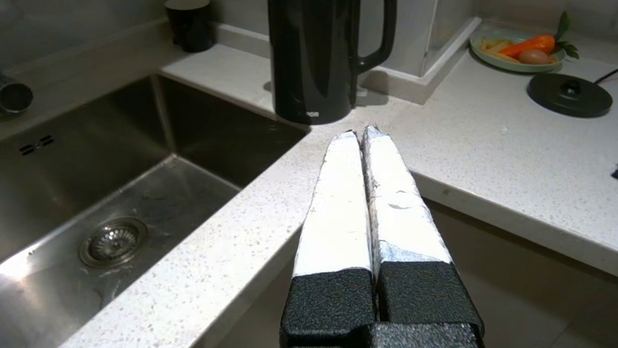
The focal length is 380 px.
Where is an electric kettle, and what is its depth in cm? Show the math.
Position in the image: (320, 36)
Endpoints: (269, 44), (395, 27)
Size in the image = √((395 − 269)² + (44 − 27)²) = 127 px
Actual size ≈ 18.6 cm
Distance = focal length × actual size / size in the image = 380 × 18.6 / 127 = 55.7 cm
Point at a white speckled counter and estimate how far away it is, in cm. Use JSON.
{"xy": [475, 152], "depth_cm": 56.0}
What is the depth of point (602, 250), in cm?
43.8
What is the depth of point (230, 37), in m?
0.763
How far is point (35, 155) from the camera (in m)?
0.588
